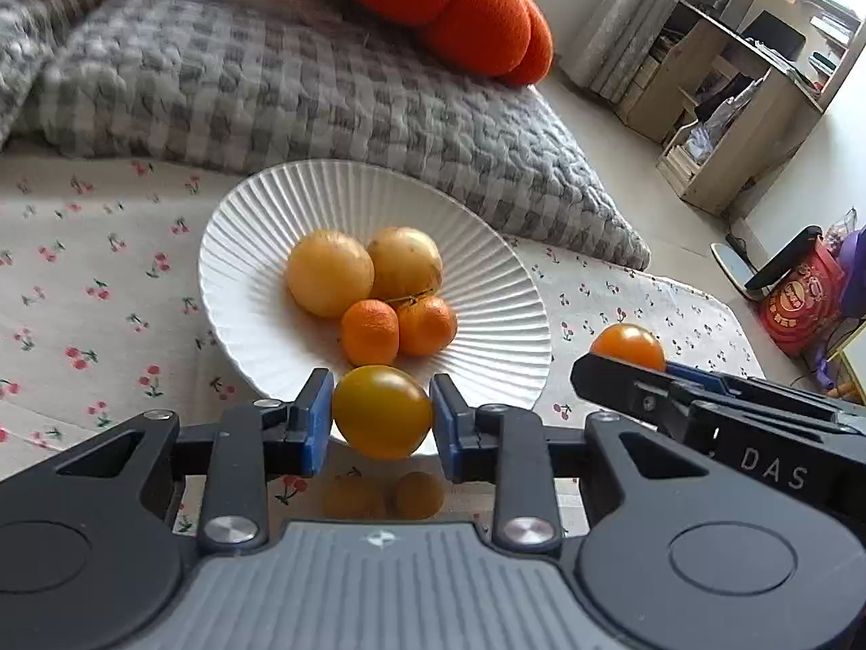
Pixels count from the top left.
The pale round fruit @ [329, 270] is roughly 4.8 cm across.
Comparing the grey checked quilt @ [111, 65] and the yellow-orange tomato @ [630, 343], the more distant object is the grey checked quilt.
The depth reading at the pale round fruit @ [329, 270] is 27.2 cm.
